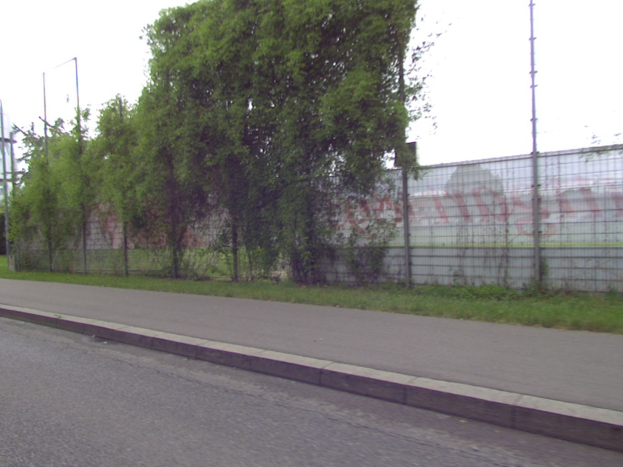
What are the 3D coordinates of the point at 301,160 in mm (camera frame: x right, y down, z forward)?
(-273, -1673, 11584)

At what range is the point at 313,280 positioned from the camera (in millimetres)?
12167

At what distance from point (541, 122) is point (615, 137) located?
1200 millimetres

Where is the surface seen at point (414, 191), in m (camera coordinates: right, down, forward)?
(2.20, -0.88, 10.81)

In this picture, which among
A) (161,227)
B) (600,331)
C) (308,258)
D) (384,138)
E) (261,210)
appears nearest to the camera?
(600,331)

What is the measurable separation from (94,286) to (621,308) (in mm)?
12866

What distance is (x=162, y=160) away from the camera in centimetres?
1470

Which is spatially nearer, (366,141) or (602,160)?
(602,160)

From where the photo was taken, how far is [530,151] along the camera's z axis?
932 cm

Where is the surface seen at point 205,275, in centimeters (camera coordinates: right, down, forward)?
(-323, 124, 1450)

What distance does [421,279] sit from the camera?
35.2 feet

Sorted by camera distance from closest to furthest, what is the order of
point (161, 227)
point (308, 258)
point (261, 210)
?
1. point (308, 258)
2. point (261, 210)
3. point (161, 227)

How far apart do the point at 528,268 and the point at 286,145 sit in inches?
229

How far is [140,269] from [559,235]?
12.4 metres

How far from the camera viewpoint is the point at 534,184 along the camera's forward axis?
960 cm

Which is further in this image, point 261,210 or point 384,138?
point 261,210

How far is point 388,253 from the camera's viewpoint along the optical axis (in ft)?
36.5

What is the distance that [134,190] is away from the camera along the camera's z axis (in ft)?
49.3

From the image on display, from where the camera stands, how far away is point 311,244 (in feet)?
37.4

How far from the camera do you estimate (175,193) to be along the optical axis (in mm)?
14402

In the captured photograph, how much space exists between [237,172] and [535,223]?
714 centimetres

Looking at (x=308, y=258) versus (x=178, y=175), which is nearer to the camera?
(x=308, y=258)

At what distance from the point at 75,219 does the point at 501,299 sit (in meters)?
15.1
